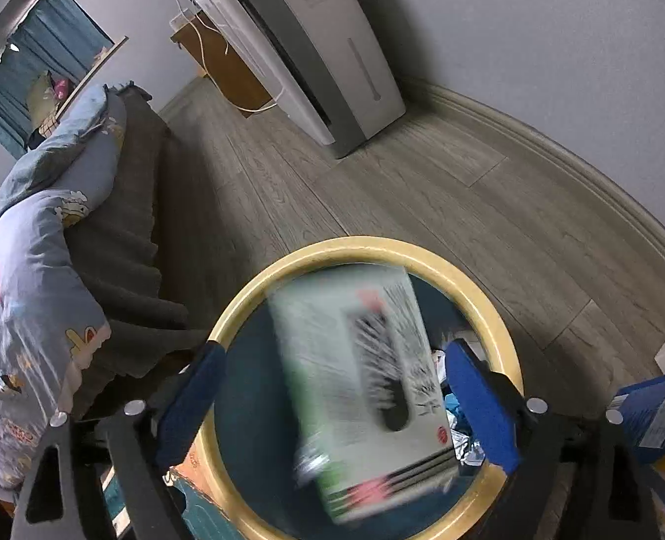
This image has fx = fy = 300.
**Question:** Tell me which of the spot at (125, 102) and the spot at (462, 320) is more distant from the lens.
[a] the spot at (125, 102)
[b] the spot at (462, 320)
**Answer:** [a] the spot at (125, 102)

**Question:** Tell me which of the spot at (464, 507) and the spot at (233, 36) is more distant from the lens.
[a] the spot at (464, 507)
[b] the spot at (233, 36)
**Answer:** [b] the spot at (233, 36)

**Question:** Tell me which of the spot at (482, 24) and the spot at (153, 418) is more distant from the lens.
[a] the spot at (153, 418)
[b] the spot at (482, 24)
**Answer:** [b] the spot at (482, 24)

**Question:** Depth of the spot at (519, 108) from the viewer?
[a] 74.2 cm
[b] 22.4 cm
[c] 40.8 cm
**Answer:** [c] 40.8 cm

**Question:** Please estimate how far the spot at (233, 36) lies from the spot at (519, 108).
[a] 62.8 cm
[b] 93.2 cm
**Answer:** [a] 62.8 cm

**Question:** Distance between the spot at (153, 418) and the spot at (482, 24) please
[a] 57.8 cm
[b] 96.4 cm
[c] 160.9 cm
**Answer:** [a] 57.8 cm

